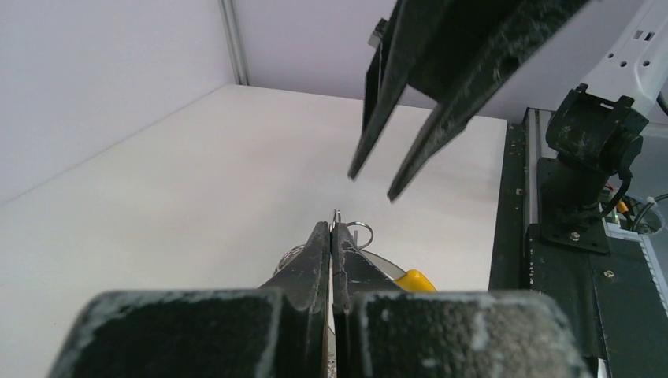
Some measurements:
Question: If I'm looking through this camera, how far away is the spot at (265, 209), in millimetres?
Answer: 485 mm.

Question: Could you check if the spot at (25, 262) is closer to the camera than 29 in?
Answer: Yes.

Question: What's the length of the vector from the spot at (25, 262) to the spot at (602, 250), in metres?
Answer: 0.693 m.

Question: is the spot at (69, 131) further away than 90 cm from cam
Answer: No.

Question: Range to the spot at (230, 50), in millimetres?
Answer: 891 mm.

